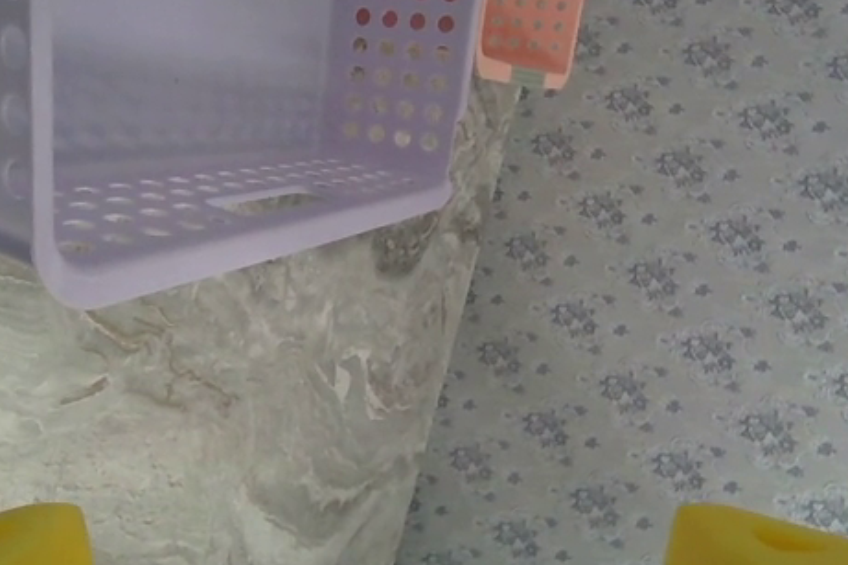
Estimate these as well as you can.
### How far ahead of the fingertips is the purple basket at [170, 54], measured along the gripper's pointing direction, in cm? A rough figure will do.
About 23 centimetres.

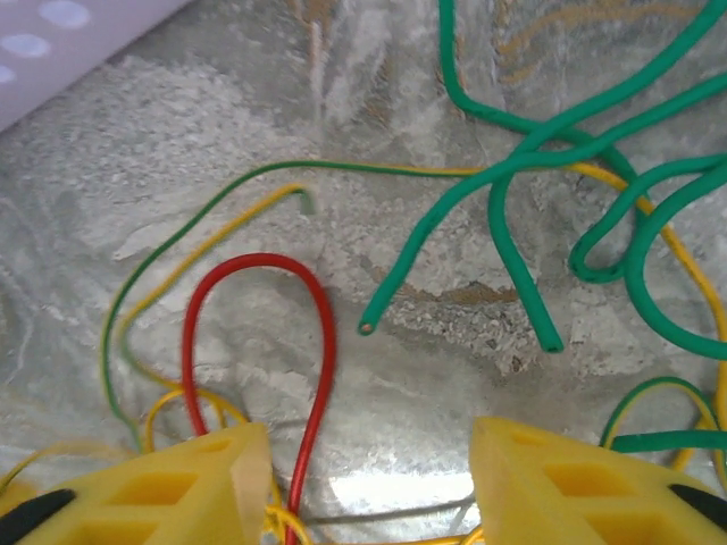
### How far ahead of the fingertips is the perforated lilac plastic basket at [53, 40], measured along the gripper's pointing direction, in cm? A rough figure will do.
About 5 centimetres.

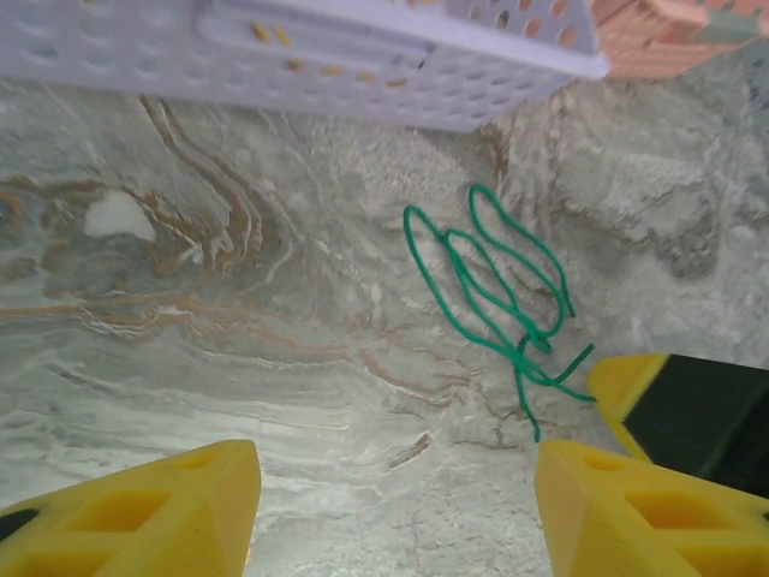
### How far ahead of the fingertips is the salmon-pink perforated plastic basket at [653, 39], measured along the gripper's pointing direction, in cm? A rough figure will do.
About 26 centimetres.

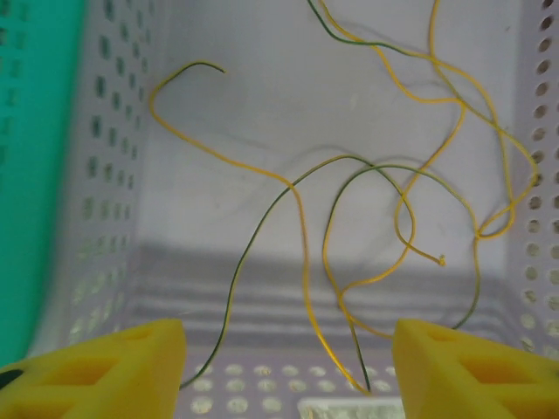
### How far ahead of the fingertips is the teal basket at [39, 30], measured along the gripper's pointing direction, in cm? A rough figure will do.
About 3 centimetres.

